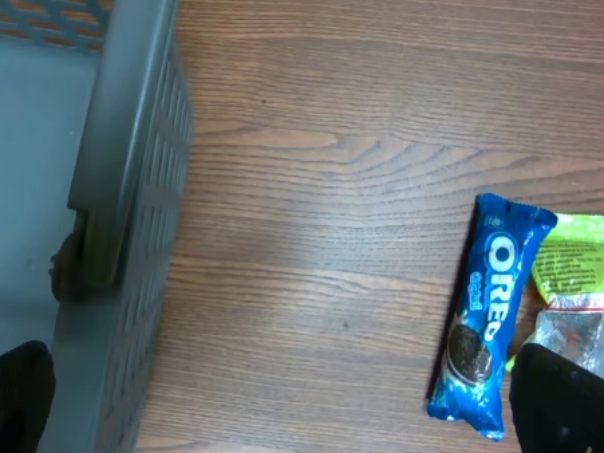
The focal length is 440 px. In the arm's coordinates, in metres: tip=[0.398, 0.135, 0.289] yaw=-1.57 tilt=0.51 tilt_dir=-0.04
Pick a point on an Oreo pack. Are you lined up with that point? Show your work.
Oreo pack: pixel (513, 224)
Where the gripper would land: (268, 267)
Gap right in the picture ~ 0.206 m
Gap up in the picture ~ 0.039 m
Picture right, in the arm's axes = (cos(yaw), sin(yaw)) = (cos(-1.57), sin(-1.57)) = (0.001, -1.000)
Picture up, in the arm's axes = (-sin(yaw), cos(yaw)) = (1.000, 0.001)
Move = gap right * picture right + gap up * picture up = 0.206 * (0.001, -1.000) + 0.039 * (1.000, 0.001) = (0.039, -0.206) m
Target = tip + move = (0.398, 0.135) + (0.039, -0.206) = (0.437, -0.071) m
Length of the move = sqrt(0.039**2 + (-0.206)**2) = 0.210 m
Lined up (within 0.02 m)? 0.210 >= 0.02, so no
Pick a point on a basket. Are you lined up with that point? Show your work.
Basket: pixel (20, 110)
Where the gripper would land: (268, 267)
Gap right in the picture ~ -0.220 m
Gap up in the picture ~ 0.137 m
Picture right, in the arm's axes = (cos(yaw), sin(yaw)) = (cos(-1.57), sin(-1.57)) = (0.001, -1.000)
Picture up, in the arm's axes = (-sin(yaw), cos(yaw)) = (1.000, 0.001)
Move = gap right * picture right + gap up * picture up = -0.220 * (0.001, -1.000) + 0.137 * (1.000, 0.001) = (0.137, 0.220) m
Target = tip + move = (0.398, 0.135) + (0.137, 0.220) = (0.535, 0.355) m
Length of the move = sqrt(0.137**2 + 0.220**2) = 0.259 m
Lined up (within 0.02 m)? 0.259 >= 0.02, so no
